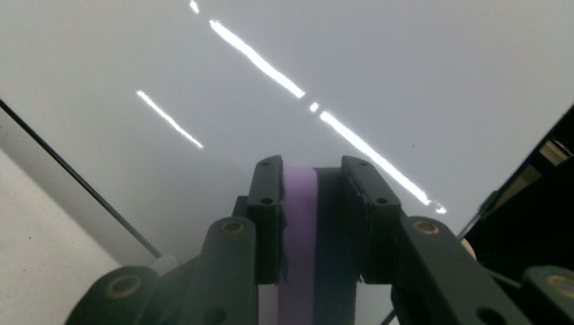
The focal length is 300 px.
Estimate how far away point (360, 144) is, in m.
0.16
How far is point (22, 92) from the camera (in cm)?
15.9
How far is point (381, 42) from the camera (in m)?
0.16
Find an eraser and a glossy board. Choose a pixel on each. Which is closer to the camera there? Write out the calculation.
Eraser: pixel (299, 224), depth ≈ 9.6 cm
Glossy board: pixel (203, 67), depth ≈ 16.0 cm
Comparison: 9.6 < 16.0
Answer: eraser
